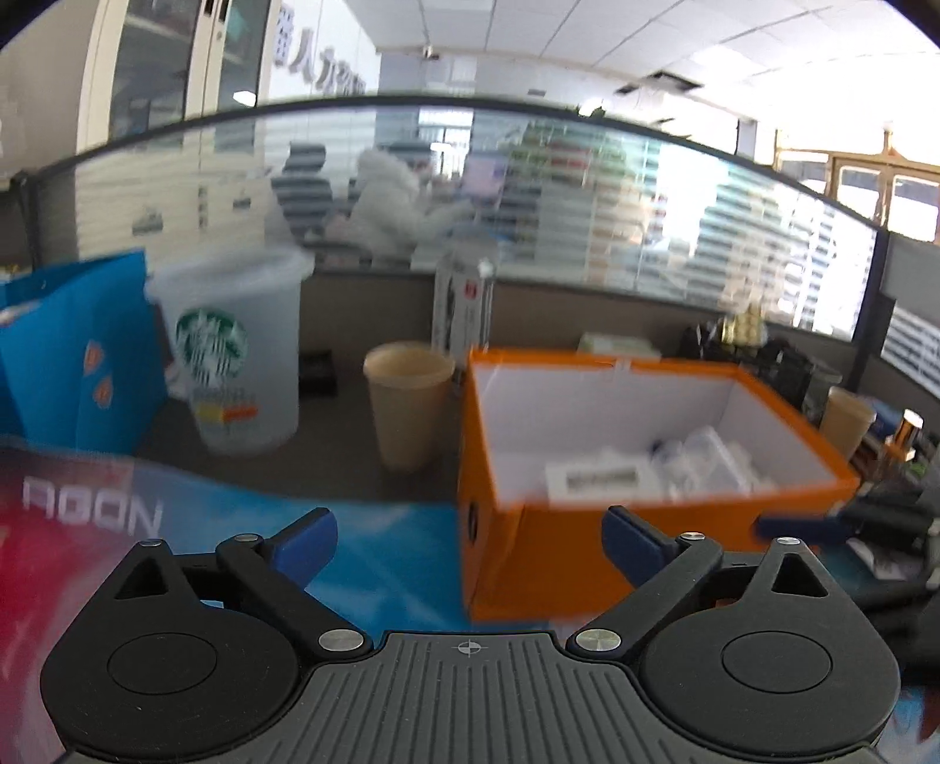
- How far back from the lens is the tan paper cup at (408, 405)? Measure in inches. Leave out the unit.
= 13.6
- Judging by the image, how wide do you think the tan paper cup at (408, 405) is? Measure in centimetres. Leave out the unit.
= 6.2
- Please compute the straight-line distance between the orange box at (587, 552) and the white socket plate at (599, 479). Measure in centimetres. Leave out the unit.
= 11.1
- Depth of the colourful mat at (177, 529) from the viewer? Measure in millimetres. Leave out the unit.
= 274
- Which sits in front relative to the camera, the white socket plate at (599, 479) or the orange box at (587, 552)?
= orange box
